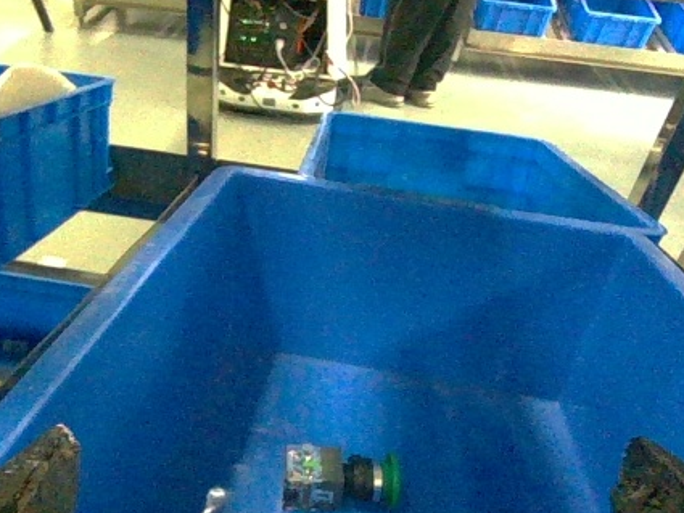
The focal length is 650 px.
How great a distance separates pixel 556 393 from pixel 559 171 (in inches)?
14.83

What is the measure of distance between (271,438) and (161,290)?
0.181m

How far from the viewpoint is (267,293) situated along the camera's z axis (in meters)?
0.580

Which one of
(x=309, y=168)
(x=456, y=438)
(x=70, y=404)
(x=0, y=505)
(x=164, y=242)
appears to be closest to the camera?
(x=0, y=505)

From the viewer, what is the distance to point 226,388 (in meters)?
0.533

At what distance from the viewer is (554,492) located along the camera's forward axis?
488 millimetres

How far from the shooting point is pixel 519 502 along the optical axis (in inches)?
18.62

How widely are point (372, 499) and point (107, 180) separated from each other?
0.705m

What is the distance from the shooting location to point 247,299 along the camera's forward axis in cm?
57.3

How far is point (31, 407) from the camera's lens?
0.766 ft

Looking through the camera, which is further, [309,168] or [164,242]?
[309,168]

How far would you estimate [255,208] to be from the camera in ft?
1.801

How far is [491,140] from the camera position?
0.988 meters

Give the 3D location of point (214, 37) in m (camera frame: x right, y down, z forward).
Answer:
(-0.176, -0.301, 0.895)

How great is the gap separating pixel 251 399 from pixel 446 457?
0.165m

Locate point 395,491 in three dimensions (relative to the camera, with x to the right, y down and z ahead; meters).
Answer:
(0.036, 0.158, 0.426)

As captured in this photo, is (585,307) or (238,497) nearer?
(238,497)

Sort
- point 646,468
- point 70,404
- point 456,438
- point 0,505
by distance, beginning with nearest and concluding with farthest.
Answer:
point 0,505 < point 646,468 < point 70,404 < point 456,438

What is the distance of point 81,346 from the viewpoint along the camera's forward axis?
0.889ft

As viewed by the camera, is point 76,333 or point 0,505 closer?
point 0,505

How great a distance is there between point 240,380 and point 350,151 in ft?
1.649

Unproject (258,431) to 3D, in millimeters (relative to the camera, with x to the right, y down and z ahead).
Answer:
(-66, 138, 494)

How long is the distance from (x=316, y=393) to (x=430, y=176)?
0.520 metres
